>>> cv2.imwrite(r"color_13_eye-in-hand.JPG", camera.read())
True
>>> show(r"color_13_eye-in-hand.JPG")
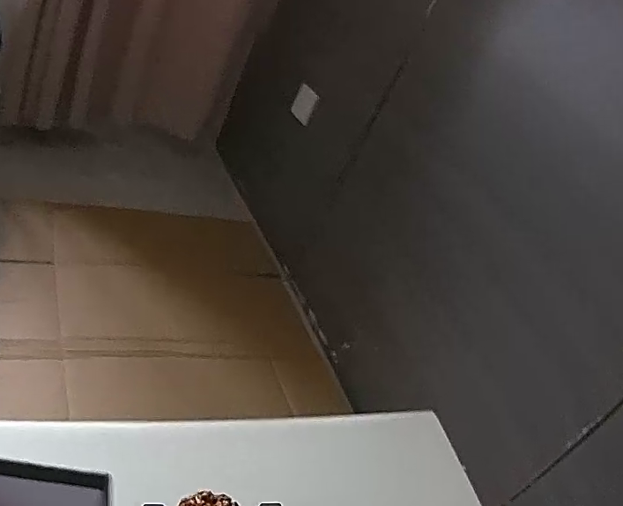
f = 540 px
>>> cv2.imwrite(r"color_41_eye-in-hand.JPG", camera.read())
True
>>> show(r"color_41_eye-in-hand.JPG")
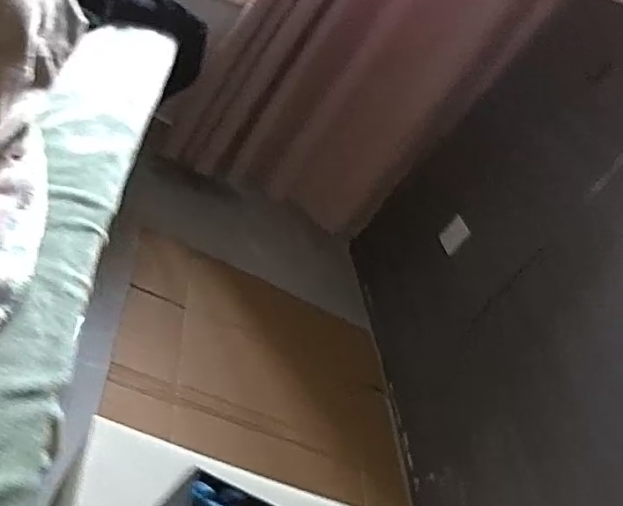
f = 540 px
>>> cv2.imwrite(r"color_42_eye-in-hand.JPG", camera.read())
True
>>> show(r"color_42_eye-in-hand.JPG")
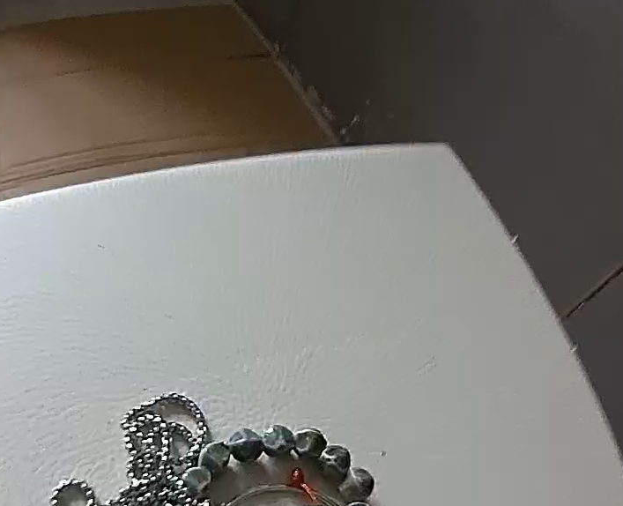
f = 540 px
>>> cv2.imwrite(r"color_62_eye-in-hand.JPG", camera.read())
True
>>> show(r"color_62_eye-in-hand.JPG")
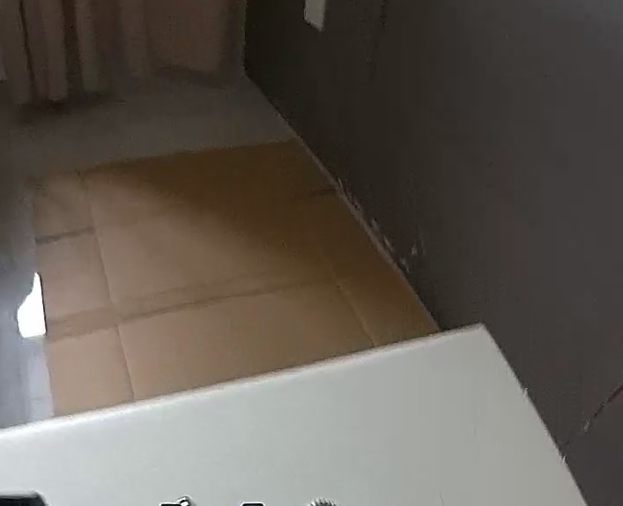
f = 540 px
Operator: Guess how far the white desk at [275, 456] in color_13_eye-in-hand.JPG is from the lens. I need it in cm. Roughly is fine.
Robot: 35 cm
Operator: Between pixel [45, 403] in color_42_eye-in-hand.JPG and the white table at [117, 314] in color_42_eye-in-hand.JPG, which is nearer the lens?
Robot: Pixel [45, 403] in color_42_eye-in-hand.JPG
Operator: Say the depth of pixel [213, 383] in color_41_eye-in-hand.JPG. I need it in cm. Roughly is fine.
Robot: 99 cm
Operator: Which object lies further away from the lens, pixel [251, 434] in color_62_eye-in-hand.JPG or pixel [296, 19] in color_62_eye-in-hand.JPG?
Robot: Pixel [296, 19] in color_62_eye-in-hand.JPG
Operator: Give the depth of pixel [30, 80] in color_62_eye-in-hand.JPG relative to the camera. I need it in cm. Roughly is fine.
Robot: 129 cm
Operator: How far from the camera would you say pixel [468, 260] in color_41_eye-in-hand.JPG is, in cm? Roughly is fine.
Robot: 131 cm
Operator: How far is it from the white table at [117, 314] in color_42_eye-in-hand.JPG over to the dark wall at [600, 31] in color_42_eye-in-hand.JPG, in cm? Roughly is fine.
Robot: 56 cm
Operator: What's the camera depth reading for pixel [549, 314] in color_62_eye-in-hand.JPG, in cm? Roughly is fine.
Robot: 74 cm
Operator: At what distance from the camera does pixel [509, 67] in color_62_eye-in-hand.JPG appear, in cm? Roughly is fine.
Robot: 74 cm
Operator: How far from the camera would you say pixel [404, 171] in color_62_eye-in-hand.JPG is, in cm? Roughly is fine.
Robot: 103 cm
